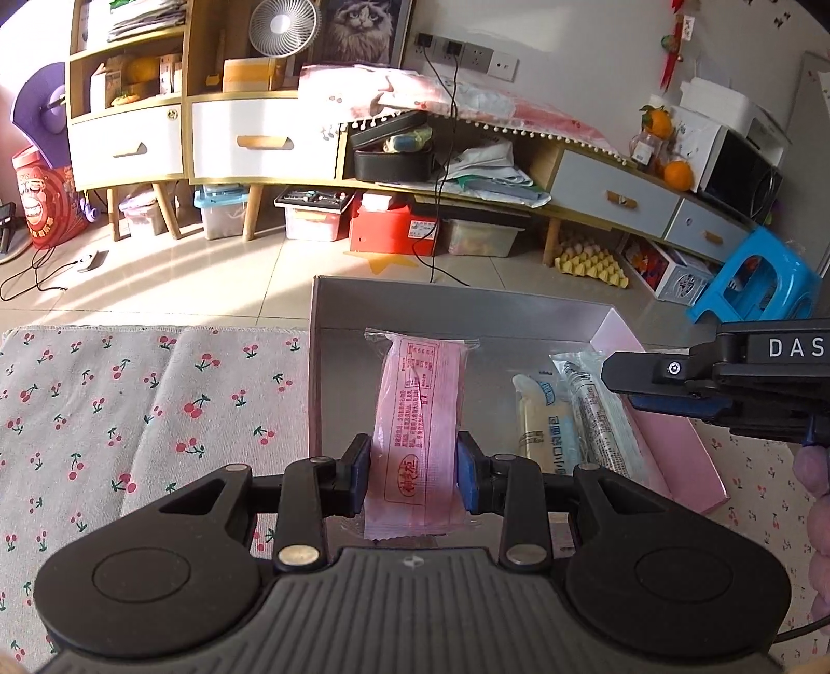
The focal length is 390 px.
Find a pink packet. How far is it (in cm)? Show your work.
Position in the image: (417, 415)
Edges: (373, 435), (456, 436)
Span in the image = √((456 − 373)² + (436 − 435)²) = 83 px
True span ≈ 3.2 cm
Distance from the camera = focal length × true span ÷ span in the image = 390 × 3.2 ÷ 83 = 15.0 cm
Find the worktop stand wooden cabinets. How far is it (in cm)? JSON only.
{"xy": [259, 139], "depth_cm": 74.2}
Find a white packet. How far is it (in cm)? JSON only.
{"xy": [545, 430], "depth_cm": 21.3}
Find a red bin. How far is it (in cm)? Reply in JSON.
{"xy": [393, 228], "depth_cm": 95.2}
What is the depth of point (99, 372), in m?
0.206
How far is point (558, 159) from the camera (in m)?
0.856
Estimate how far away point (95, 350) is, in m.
0.217
